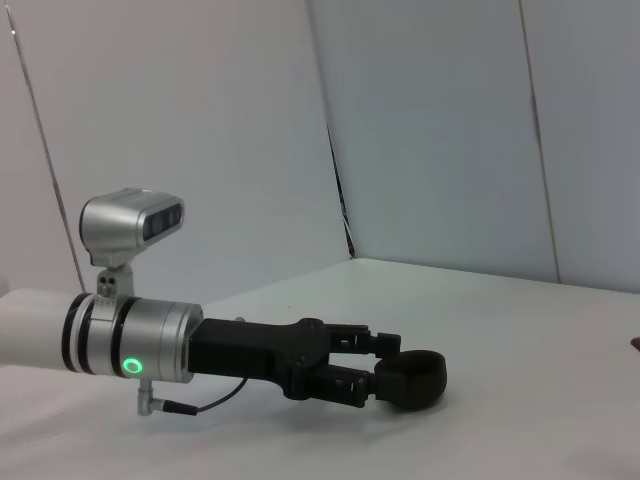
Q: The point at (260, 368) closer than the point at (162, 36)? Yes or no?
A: yes
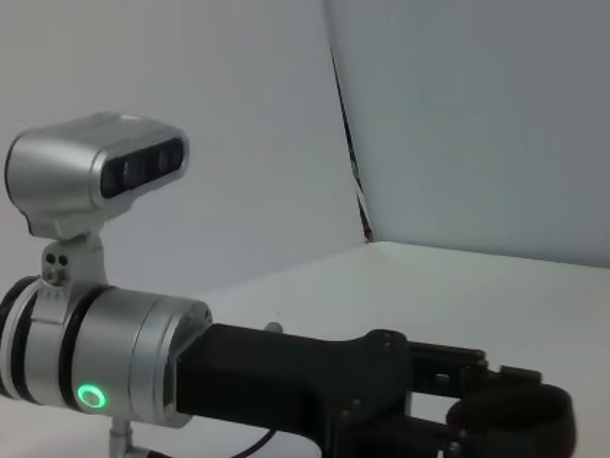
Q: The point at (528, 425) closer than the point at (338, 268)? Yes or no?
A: yes
